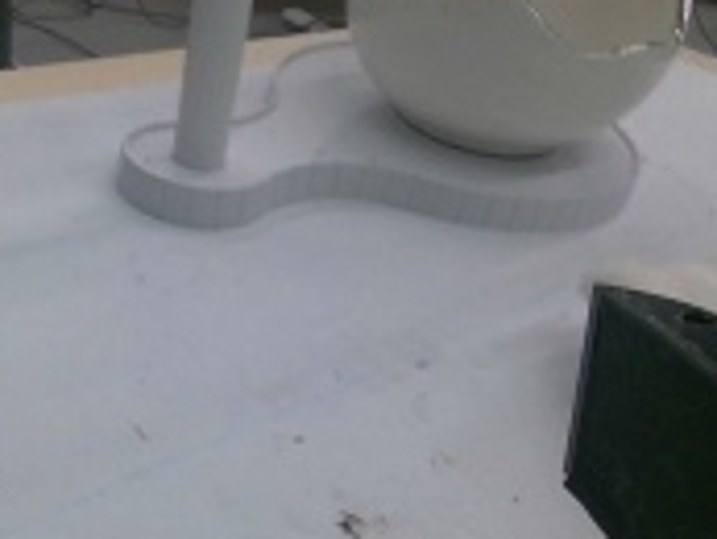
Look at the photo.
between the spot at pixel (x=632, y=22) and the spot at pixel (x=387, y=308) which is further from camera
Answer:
the spot at pixel (x=632, y=22)
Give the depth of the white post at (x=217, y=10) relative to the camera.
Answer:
12.1 inches
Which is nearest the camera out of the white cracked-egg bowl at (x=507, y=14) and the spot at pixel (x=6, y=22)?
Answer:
the white cracked-egg bowl at (x=507, y=14)
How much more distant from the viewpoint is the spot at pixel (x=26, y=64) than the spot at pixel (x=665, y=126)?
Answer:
58.6 inches
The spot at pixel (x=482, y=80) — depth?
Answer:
14.3 inches
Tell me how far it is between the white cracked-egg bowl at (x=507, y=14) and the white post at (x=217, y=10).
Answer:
4.2 inches
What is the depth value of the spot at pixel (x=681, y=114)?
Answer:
22.2 inches
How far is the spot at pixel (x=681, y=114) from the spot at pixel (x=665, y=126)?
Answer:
1.3 inches
